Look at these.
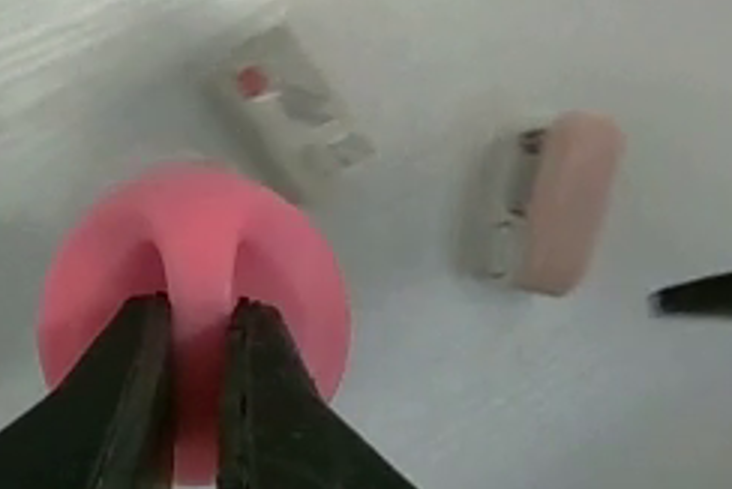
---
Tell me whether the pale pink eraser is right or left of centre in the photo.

Right.

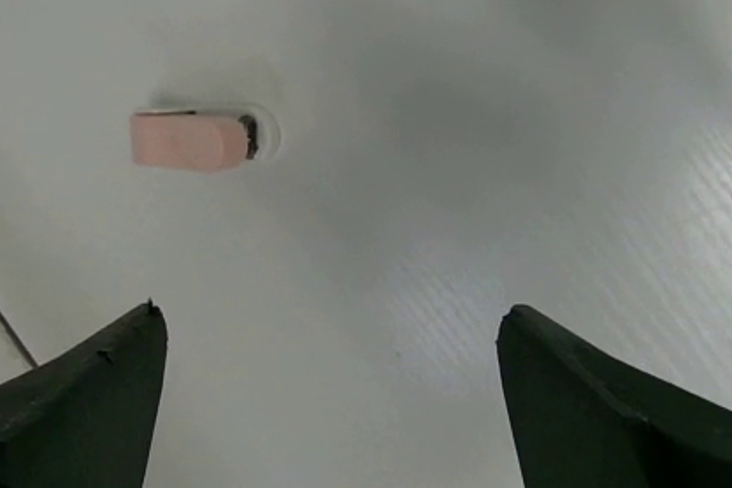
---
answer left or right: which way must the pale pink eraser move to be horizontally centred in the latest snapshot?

Right.

